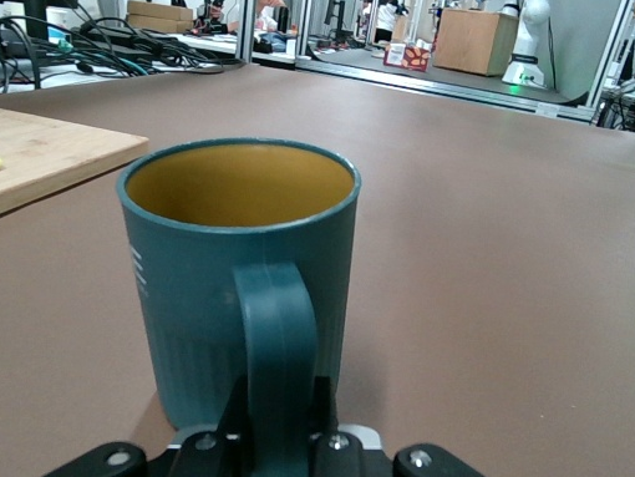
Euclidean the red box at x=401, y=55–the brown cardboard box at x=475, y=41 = 55.8cm
